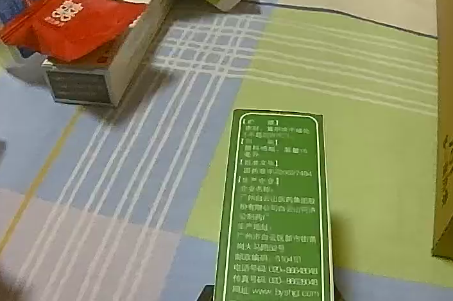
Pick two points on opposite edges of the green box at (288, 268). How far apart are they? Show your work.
Real size ≈ 2.6 cm
Edge pixels: (217, 268), (332, 268)
Size in the image = 332 − 217 = 115 px
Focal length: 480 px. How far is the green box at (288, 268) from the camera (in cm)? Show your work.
Depth = focal length × real size / size in the image = 480 × 2.6 / 115 = 10.9 cm
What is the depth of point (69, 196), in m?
0.20
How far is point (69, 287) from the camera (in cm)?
17.1
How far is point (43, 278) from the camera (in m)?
0.17
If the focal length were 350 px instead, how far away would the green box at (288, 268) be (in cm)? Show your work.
Depth = focal length × real size / size in the image = 350 × 2.6 / 115 = 7.9 cm
